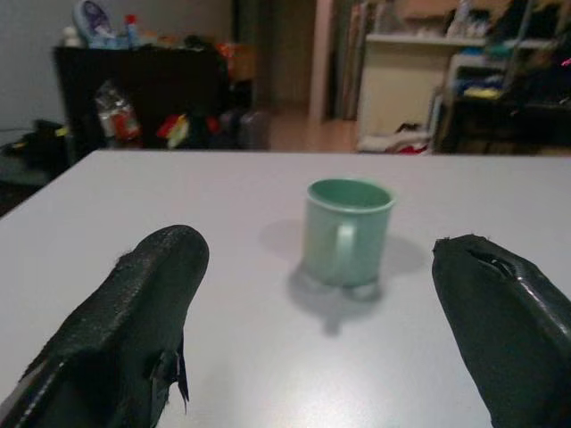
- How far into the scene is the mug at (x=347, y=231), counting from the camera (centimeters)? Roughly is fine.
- 30 centimeters
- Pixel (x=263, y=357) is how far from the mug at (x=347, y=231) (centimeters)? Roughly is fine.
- 12 centimeters
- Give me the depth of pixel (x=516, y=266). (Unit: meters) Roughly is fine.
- 0.07 meters
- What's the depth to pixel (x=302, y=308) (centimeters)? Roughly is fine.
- 30 centimeters
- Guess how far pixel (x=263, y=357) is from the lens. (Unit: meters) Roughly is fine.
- 0.26 meters
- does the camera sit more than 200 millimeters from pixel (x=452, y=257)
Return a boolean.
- false
